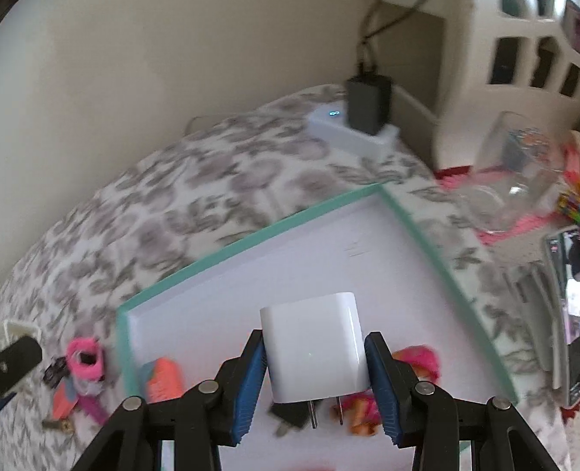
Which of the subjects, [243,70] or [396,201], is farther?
[243,70]

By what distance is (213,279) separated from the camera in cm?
25.2

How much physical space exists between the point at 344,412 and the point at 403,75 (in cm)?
56.0

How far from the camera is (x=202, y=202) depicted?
1.044ft

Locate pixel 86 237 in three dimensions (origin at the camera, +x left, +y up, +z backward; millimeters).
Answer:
(344, 9, -353)

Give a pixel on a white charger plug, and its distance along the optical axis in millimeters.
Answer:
[315, 347], 100 millimeters

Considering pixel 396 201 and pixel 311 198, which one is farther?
pixel 311 198

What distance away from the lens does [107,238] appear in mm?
334

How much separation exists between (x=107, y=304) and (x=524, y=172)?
0.460 m

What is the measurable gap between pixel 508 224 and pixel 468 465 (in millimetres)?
236

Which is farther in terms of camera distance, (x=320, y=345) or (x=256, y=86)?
(x=256, y=86)

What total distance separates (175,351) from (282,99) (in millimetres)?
416

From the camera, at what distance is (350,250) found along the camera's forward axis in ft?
0.786

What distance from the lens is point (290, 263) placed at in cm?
24.4

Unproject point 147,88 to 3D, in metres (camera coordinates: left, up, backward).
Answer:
(0.251, 0.263, -0.367)

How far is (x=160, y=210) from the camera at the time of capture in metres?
0.331

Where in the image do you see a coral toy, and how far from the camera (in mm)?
[164,377], 187 mm

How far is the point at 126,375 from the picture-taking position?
18.8 cm

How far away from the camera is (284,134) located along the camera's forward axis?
1.190 ft
